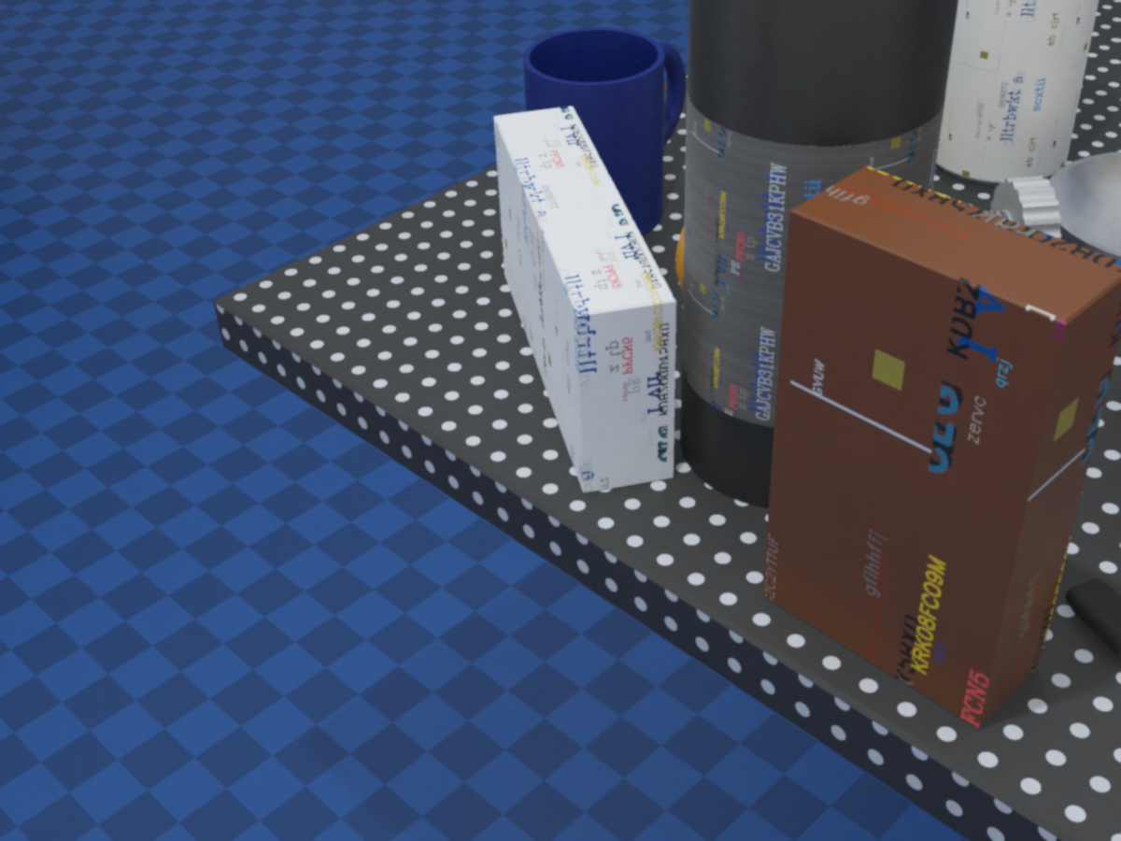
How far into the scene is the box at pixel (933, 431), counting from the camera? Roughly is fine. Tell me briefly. Roughly 42 centimeters.
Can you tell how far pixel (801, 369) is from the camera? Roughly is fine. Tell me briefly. Maybe 45 centimeters.
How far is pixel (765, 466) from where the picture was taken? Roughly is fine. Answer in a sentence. Its depth is about 54 centimeters.
